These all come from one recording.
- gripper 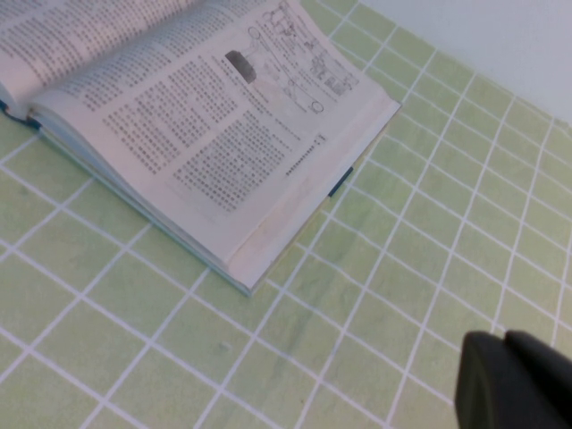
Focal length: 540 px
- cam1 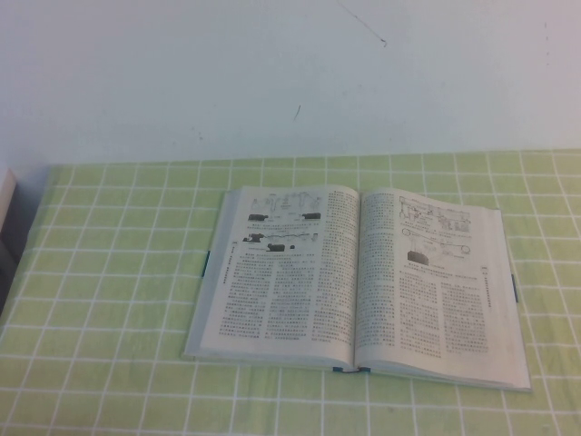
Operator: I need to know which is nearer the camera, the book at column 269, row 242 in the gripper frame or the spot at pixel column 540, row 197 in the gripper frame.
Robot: The book at column 269, row 242 in the gripper frame is closest.
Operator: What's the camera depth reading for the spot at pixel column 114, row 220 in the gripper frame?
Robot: I'd say 33.9 centimetres.
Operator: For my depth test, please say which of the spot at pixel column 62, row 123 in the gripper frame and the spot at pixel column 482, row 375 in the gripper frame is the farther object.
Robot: The spot at pixel column 62, row 123 in the gripper frame is further away.
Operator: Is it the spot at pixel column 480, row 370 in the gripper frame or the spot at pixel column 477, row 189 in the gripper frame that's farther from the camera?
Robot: The spot at pixel column 477, row 189 in the gripper frame is the farther one.
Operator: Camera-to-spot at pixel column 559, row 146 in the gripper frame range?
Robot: I'd say 55.6 centimetres.
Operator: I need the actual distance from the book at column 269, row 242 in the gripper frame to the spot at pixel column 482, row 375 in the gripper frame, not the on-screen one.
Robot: Just about 27.2 centimetres.
